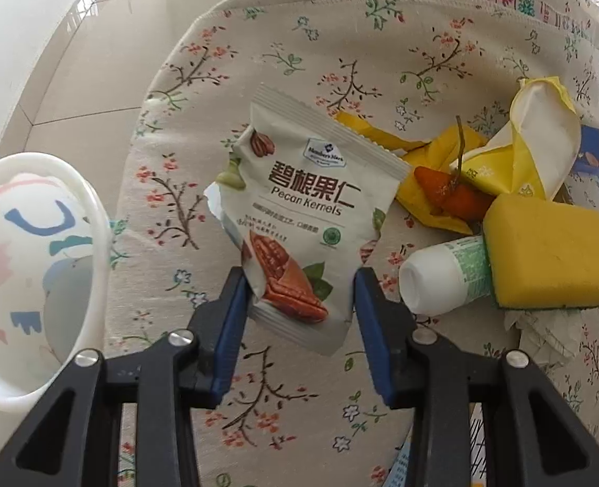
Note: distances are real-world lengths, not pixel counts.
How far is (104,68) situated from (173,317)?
764mm

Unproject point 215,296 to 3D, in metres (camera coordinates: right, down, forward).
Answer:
(-0.043, 0.028, 0.162)

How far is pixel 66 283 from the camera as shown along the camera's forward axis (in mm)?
309

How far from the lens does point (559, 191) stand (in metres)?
0.179

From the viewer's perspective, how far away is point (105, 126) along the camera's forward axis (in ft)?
1.805

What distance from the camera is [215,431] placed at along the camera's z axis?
13.8cm

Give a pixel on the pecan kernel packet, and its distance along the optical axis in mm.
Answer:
[309, 218], 117 mm

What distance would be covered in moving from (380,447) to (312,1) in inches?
11.88

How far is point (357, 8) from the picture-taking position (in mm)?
191

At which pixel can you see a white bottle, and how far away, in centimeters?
(446, 276), 15.6 centimeters

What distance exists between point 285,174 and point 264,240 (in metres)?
0.026

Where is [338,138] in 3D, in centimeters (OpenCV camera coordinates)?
(1.5, -4.1, 12.0)

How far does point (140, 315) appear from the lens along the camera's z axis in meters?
0.150

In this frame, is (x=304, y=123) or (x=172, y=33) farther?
(x=172, y=33)

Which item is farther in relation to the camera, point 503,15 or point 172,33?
point 172,33

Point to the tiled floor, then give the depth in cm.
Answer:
(105, 50), 62.7 cm

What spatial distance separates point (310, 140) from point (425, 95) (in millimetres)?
170

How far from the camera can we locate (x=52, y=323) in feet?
0.953

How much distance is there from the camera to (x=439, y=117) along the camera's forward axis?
239mm

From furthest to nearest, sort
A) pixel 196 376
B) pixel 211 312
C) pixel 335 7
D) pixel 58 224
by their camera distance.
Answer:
1. pixel 58 224
2. pixel 335 7
3. pixel 211 312
4. pixel 196 376

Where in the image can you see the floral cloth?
[294,40]

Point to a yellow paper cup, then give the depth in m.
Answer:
(535,144), 0.149 m
